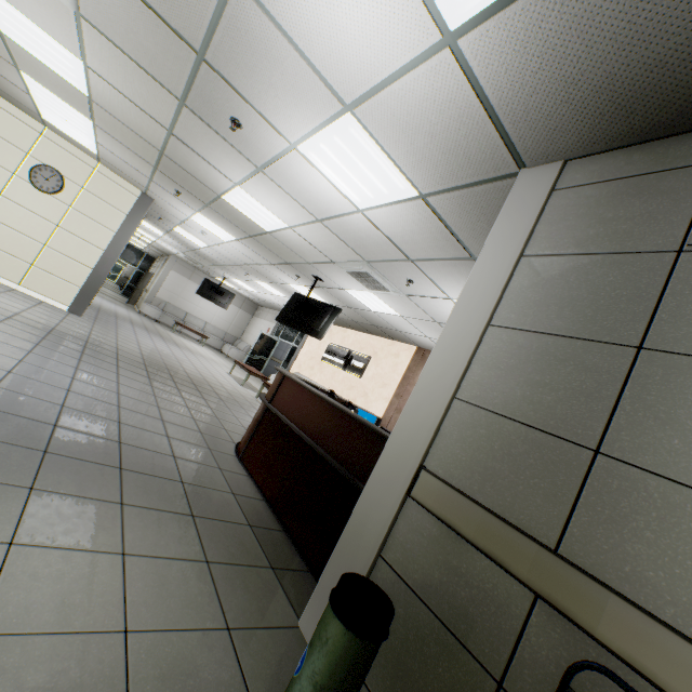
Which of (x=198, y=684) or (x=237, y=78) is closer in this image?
(x=198, y=684)

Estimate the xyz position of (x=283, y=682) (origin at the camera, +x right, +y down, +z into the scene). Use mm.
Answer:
(-297, 1607, 1650)

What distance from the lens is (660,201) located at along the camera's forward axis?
1695 millimetres

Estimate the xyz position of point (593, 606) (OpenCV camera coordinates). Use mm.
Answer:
(859, 904, 1203)

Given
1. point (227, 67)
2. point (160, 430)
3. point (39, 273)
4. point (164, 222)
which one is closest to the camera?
point (227, 67)

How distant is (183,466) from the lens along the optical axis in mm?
3312

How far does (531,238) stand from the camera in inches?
84.5

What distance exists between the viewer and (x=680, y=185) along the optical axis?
1661mm

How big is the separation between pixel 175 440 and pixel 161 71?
3780 mm

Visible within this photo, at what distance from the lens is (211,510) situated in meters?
2.80

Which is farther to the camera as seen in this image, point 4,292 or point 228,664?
point 4,292

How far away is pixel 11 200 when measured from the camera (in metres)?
7.12

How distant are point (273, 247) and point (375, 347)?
4.75m

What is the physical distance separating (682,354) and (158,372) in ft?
23.6

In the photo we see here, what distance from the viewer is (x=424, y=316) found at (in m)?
6.62

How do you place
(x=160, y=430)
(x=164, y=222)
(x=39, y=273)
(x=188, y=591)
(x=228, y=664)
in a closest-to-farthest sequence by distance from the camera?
(x=228, y=664), (x=188, y=591), (x=160, y=430), (x=39, y=273), (x=164, y=222)

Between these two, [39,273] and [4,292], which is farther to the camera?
[39,273]

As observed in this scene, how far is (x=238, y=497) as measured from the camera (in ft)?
10.7

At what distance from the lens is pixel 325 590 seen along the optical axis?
2.03 metres

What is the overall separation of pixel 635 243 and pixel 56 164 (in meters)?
10.1

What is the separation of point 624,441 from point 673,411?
199 mm

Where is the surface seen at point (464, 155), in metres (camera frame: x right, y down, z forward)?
(0.87, -1.41, 2.55)

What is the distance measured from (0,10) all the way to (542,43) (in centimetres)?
567
